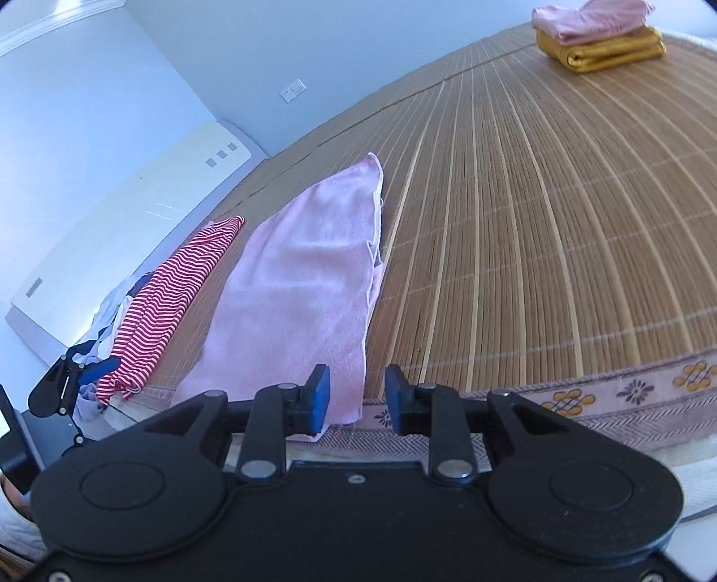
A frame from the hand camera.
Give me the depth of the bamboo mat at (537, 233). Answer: 19.4 cm
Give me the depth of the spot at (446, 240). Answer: 25.1 cm
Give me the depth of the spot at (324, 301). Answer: 26.8 cm
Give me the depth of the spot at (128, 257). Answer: 135.2 cm
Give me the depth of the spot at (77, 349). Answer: 101.3 cm
